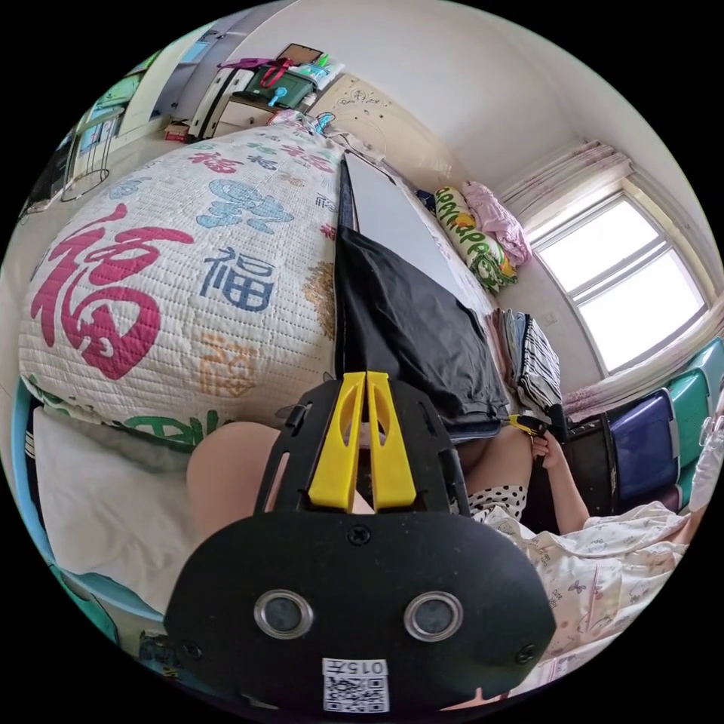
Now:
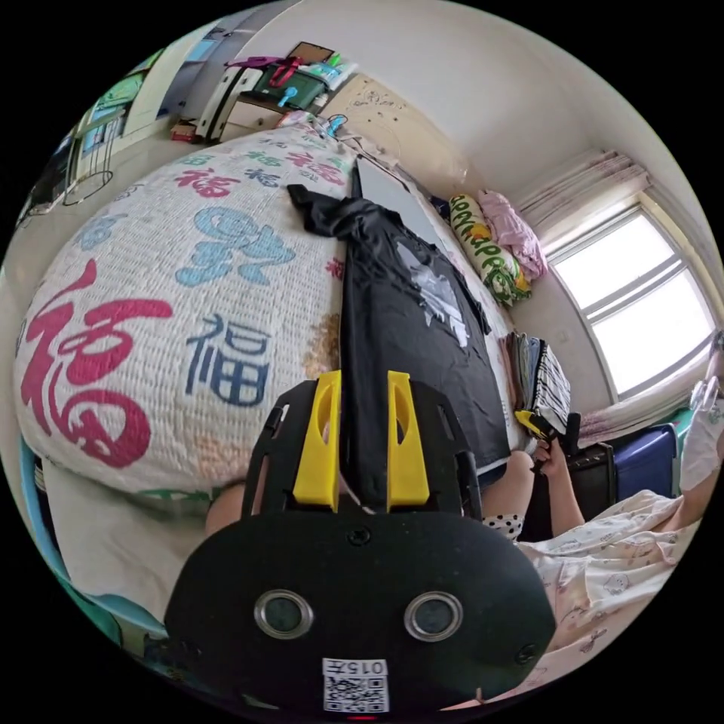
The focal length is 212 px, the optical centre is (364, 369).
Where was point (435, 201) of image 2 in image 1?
[421, 194]
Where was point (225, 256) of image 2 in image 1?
[236, 212]
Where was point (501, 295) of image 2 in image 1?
[488, 280]
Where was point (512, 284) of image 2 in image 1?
[497, 270]
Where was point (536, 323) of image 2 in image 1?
[523, 305]
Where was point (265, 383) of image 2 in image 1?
[269, 295]
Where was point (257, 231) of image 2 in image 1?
[261, 199]
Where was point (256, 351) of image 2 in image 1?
[262, 274]
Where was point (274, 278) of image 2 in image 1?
[277, 231]
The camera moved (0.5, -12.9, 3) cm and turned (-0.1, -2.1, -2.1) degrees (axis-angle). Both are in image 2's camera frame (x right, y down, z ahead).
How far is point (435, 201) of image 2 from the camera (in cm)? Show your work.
Same point in image 1: (421, 194)
Lens distortion: too large to triangulate
Estimated depth ~ 200.9 cm
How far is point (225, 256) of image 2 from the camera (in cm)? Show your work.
Same point in image 1: (236, 212)
Lens distortion: too large to triangulate
Estimated depth ~ 28.5 cm
